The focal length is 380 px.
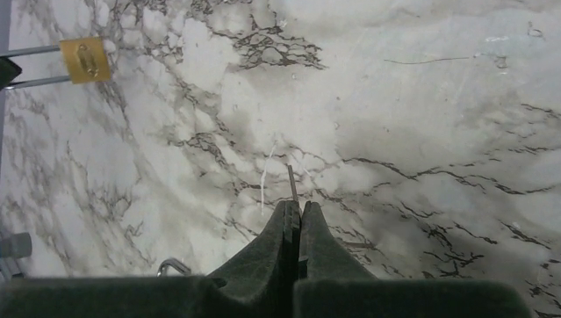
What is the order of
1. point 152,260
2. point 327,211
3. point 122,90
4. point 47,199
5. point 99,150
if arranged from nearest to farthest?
point 327,211 → point 152,260 → point 122,90 → point 99,150 → point 47,199

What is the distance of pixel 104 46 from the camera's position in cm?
35.0

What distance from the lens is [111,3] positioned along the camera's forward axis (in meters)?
0.341

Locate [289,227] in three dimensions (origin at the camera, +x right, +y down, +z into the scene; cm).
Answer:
(0.3, 2.0, 11.2)

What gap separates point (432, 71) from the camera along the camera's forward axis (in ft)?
0.481

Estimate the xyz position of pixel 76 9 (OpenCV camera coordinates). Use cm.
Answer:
(-19.8, -14.7, 39.2)

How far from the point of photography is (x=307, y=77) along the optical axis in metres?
0.191

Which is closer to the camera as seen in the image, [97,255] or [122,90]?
[122,90]

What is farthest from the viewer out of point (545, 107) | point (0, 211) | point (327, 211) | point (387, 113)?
point (0, 211)

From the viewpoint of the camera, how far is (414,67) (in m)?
0.152

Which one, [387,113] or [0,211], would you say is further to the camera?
[0,211]

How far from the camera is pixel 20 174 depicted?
1.782 feet

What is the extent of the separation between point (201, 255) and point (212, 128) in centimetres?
8.5

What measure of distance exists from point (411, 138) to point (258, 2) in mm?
119

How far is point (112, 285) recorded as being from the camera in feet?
0.118

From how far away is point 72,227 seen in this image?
419mm

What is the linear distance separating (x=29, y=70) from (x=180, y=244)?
1.219ft

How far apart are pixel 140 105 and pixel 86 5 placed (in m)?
0.143

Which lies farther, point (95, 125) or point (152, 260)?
point (95, 125)

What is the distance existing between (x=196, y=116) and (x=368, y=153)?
0.436 ft

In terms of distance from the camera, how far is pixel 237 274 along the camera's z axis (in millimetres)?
80

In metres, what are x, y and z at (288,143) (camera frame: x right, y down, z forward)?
(0.005, -0.008, 0.202)

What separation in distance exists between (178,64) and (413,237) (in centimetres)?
19.7
